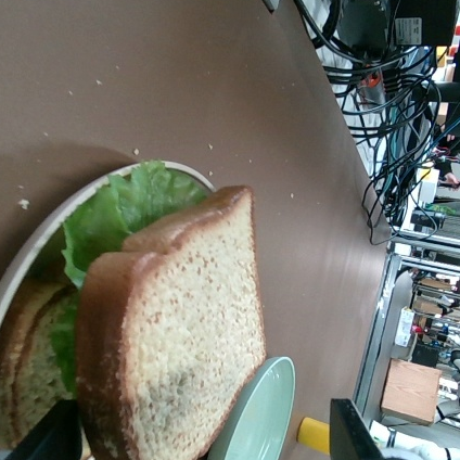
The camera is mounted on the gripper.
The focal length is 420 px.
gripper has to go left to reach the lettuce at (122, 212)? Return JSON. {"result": true}
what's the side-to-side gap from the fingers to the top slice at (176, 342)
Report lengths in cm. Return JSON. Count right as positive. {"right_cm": -1.1}
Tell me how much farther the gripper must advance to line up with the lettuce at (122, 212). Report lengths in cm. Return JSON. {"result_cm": 3.3}
